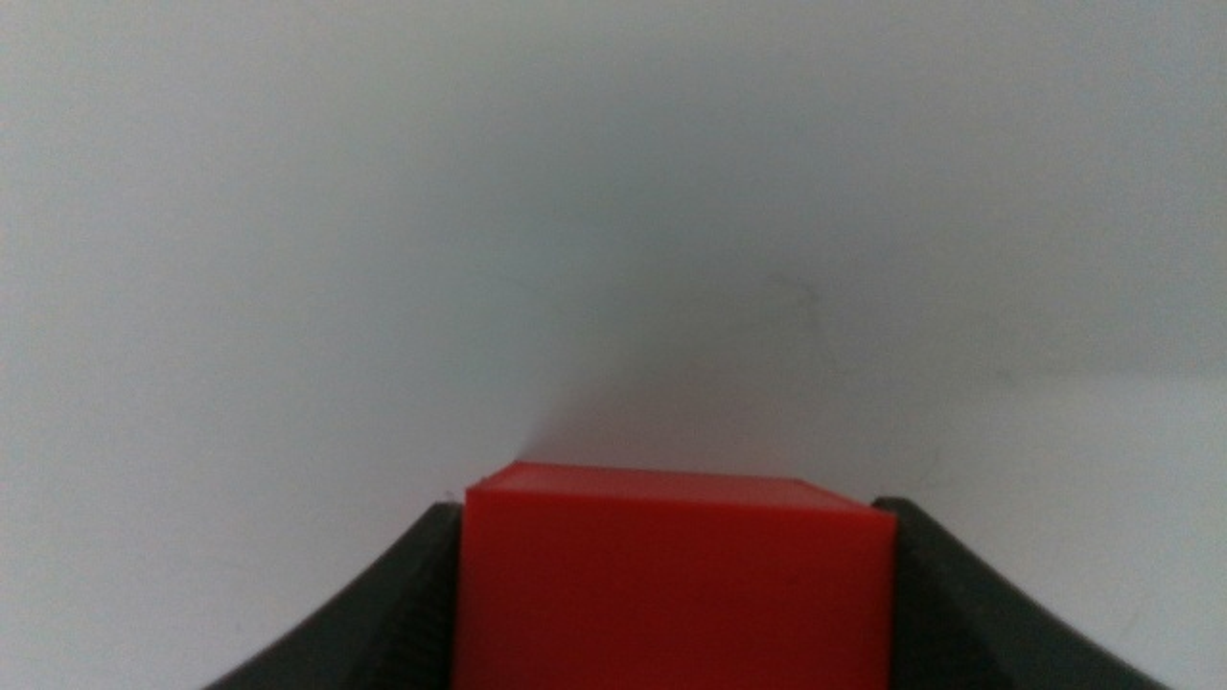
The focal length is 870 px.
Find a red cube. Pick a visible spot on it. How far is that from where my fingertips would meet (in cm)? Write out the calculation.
Where the fingertips would meet: at (662, 574), depth ≈ 11.9 cm
Red cube: at (666, 581), depth ≈ 10.0 cm
Forward = object depth - fingertip depth = 10.0 - 11.9 = -1.9 cm
Right of the fingertips ≈ -0.1 cm
Down from the fingertips ≈ -0.4 cm
Straight-line distance = √(forward² + right² + down²) = √((-1.9)² + (-0.1)² + (-0.4)²) = 1.9 cm
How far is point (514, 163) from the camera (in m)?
0.143
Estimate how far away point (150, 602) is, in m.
0.138
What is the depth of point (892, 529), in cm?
10.6
